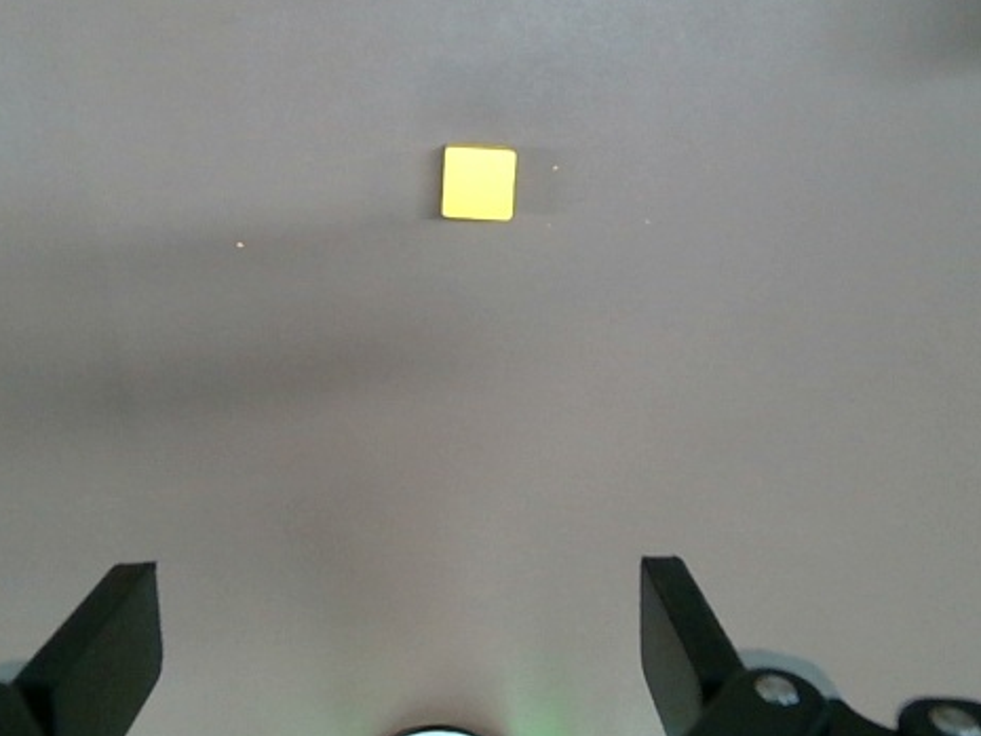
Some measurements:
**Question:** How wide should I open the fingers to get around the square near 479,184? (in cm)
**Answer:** That'd be about 5.4 centimeters.

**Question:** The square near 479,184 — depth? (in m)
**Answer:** Depth: 0.570 meters.

